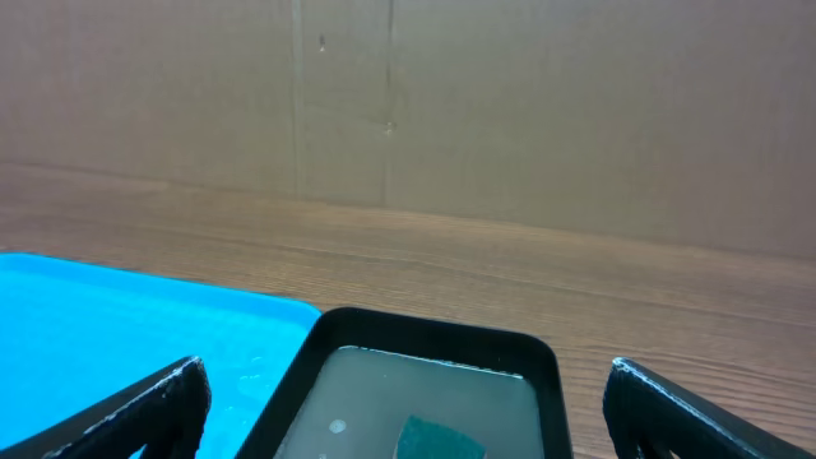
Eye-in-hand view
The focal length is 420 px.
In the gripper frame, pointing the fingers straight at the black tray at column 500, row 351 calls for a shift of 76 mm to the right and 158 mm down.
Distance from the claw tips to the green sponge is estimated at 186 mm.
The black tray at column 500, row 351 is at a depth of 333 mm.
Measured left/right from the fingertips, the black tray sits 76 mm to the right.
